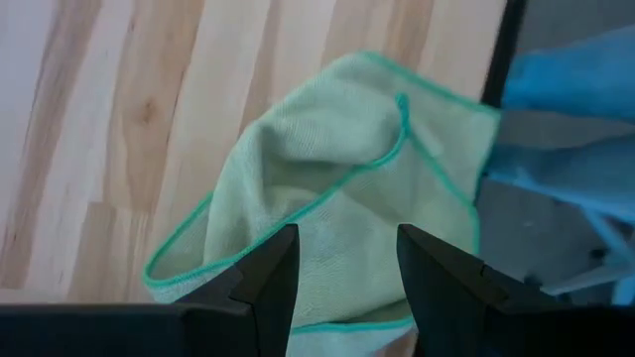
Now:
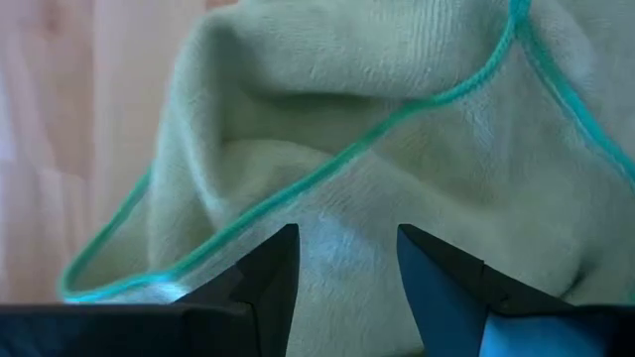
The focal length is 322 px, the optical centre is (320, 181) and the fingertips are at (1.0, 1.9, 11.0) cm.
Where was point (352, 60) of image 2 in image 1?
[329, 145]
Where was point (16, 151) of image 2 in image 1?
[103, 196]
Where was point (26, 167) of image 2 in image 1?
[108, 206]
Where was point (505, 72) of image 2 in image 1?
[402, 152]
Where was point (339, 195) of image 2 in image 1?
[325, 215]
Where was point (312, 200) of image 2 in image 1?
[312, 217]
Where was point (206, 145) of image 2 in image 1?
[258, 186]
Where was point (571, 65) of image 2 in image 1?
[431, 150]
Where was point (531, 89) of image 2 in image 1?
[415, 161]
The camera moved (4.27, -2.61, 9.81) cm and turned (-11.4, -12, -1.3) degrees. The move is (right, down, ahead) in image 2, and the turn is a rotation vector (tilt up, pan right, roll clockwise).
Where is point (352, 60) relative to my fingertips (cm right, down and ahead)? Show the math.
Same point in image 1: (329, 145)
Lens distortion: small
Corrected for the turn = (329, 145) rotated by (11.4, 12, 1.3) degrees = (402, 76)
Shift in x = 402 - 352 = 50 px
Pixels from centre = 402 - 320 = 82 px
Depth = (focal length * move right - pixels from centre * move ahead) / shift = (322 * 4.27 - 82 * 9.81) / 50 = (1374.94 - 804.42) / 50 = 570.52 / 50 = 11.4 cm
Right of the camera = (x - centre x) * depth / focal length = (352 - 320) * 11.4 / 322 = 1.1 cm
Down from the camera = (y - centre y) * depth / focal length = (60 - 181) * 11.4 / 322 = -4.3 cm
From the fingertips = (right, down, depth) - fingertips = (1.1, -4.3, 11.4) - (1.0, 1.9, 11.0) = (0.1, -6.2, 0.4) cm
Would closing now pinch that exact spot? no
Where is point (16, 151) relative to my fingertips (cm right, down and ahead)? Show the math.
Same point in image 1: (103, 196)
Lens distortion: small
Corrected for the turn = (103, 196) rotated by (11.4, 12, 1.3) degrees = (189, 129)
Shift in x = 189 - 16 = 173 px
Pixels from centre = 189 - 320 = -131 px
Depth = (focal length * move right - pixels from centre * move ahead) / shift = (322 * 4.27 - (-131) * 9.81) / 173 = (1374.94 - (-1285.11)) / 173 = 2660.05 / 173 = 15.4 cm
Right of the camera ≈ -14.7 cm
Down from the camera ≈ -1.5 cm
From the fingertips = (right, down, depth) - fingertips = (-14.7, -1.5, 15.4) - (1.0, 1.9, 11.0) = (-15.7, -3.4, 4.4) cm
Would closing now pinch that exact spot? no
